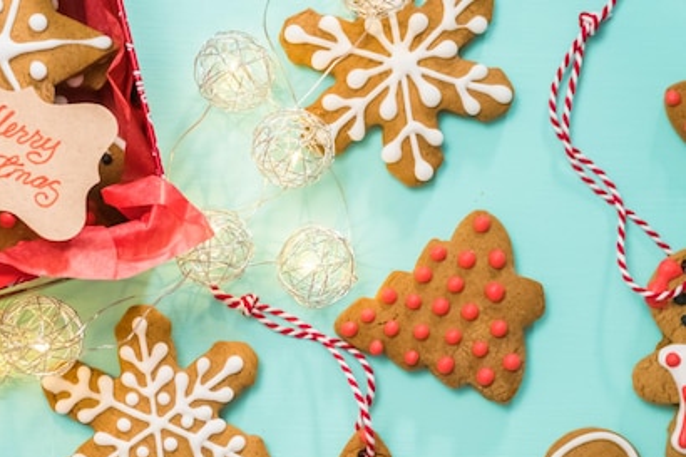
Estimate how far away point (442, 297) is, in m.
0.716
